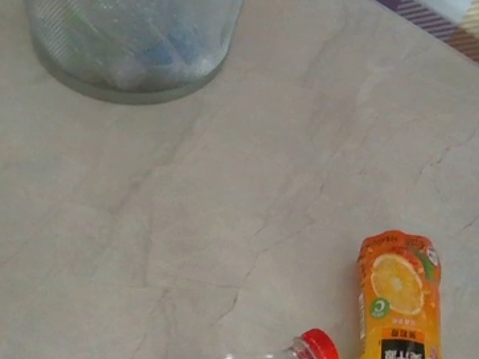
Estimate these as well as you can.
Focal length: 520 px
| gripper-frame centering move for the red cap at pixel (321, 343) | right by 5.0 centimeters, down by 22.1 centimeters |
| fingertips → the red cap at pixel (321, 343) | 28.7 centimeters |
